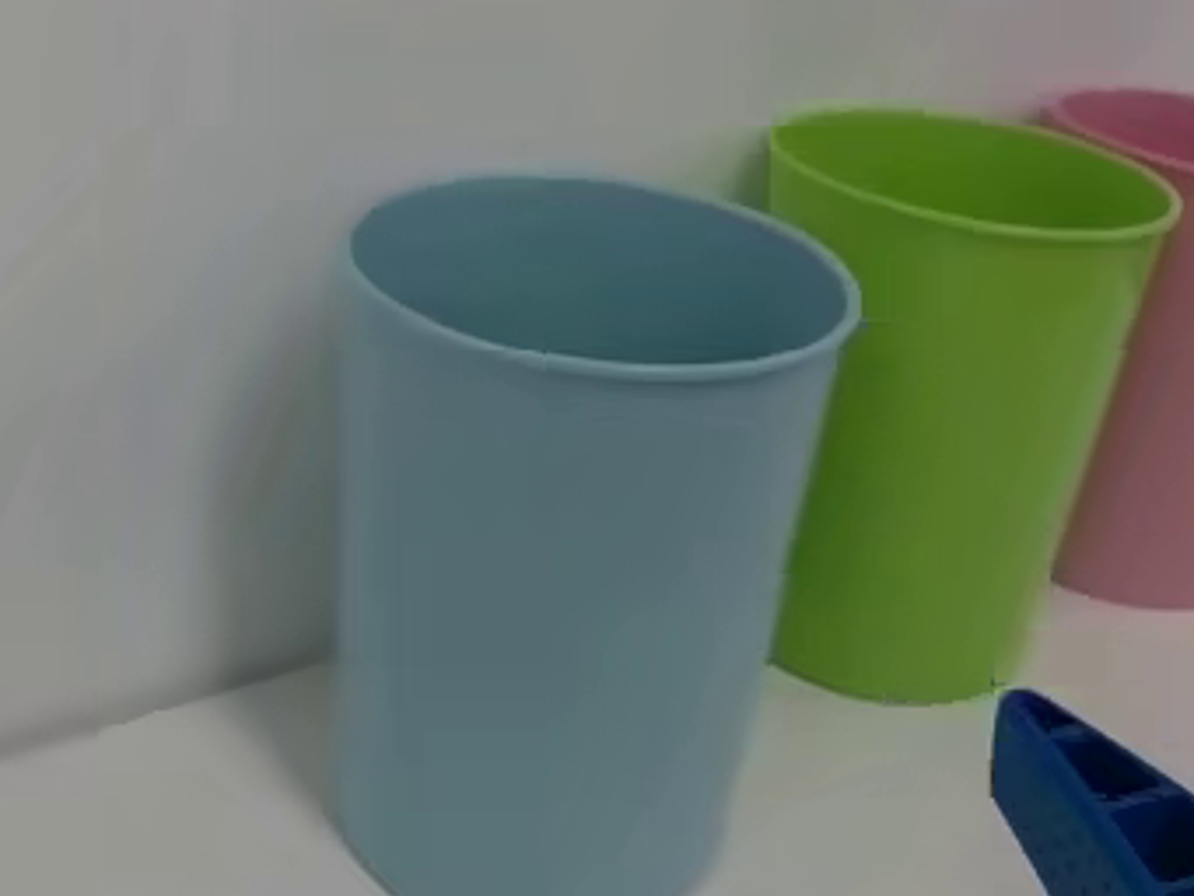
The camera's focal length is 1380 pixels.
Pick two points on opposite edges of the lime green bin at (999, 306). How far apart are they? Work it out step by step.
Actual size ≈ 26.2 cm
Opposite edges: (940, 697), (978, 121)
Apparent size = √((978 - 940)² + (697 - 121)²) = 577 px
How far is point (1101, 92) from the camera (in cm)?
70.2
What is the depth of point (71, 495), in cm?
50.4
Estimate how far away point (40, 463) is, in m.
0.49
